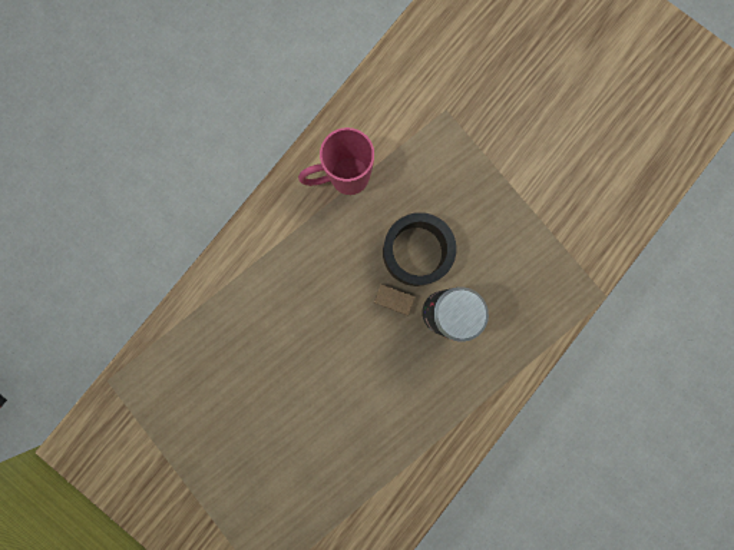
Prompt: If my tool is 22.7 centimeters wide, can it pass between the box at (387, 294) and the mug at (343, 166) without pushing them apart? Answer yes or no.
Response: no

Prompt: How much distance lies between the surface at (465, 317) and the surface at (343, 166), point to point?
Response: 29.5 centimeters

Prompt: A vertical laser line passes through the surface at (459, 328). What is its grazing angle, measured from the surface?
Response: 90 degrees

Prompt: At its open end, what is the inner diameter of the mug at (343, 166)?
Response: 6.5 centimeters

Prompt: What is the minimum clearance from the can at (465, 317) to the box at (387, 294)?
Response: 1.7 centimeters

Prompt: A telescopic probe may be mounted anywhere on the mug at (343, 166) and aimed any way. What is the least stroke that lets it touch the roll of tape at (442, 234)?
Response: 7.0 centimeters

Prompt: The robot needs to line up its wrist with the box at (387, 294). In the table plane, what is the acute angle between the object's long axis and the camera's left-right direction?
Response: 21 degrees

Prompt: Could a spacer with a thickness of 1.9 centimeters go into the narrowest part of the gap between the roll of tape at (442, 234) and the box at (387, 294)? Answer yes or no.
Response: no

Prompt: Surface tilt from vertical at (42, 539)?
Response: 0 degrees

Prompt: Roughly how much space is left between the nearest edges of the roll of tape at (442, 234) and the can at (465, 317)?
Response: 1.5 centimeters

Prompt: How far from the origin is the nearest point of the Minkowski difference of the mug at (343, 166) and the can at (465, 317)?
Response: 18.1 centimeters

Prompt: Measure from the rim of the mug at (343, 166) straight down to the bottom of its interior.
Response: 8.9 centimeters

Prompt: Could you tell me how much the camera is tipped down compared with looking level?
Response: 86 degrees

